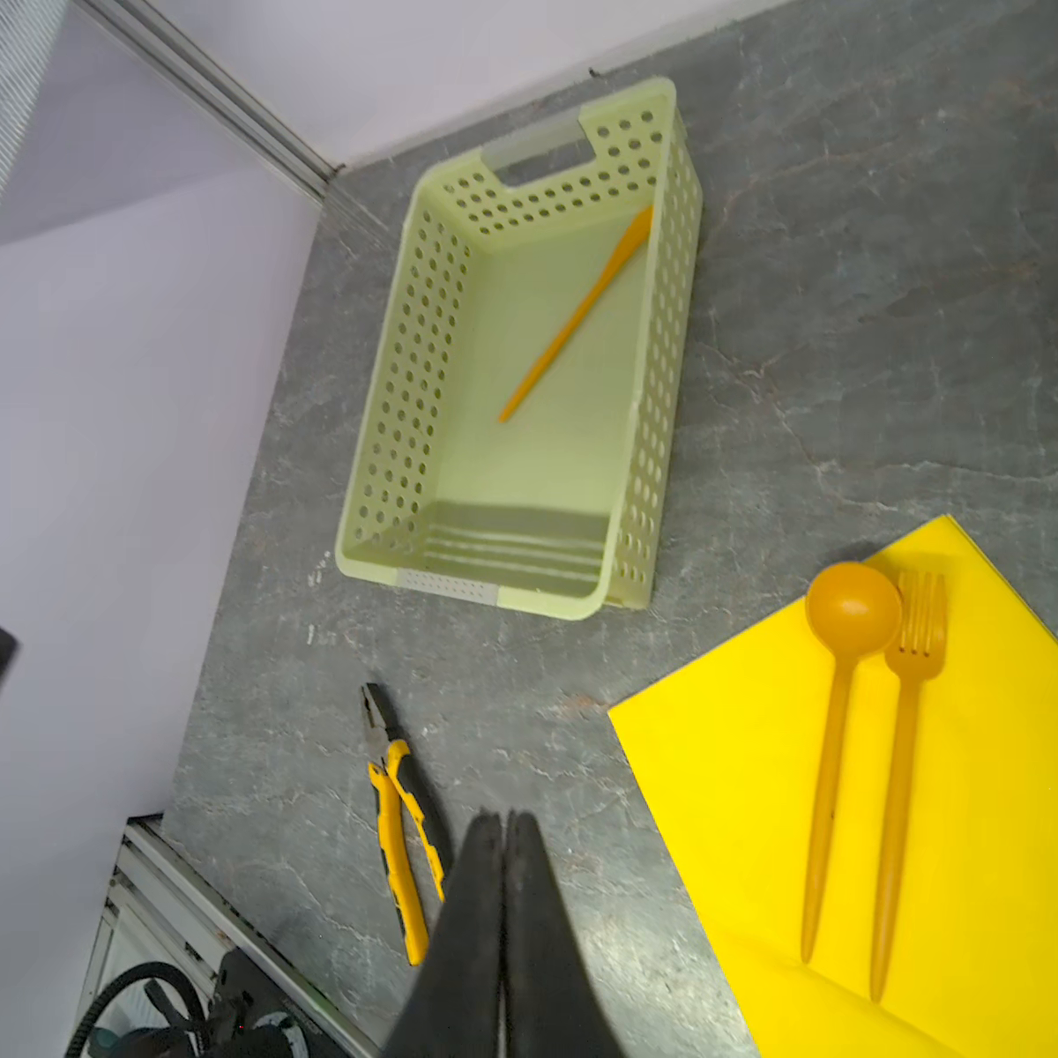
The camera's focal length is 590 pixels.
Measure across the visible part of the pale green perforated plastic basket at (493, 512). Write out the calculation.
Real size ≈ 29.6 cm
Opposite edges: (488, 603), (557, 118)
Size in the image = sqrt((557 - 488)^2 + (603 - 118)^2) = 490 px
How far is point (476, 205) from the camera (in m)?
0.468
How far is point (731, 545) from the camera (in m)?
0.344
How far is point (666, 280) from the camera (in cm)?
35.0
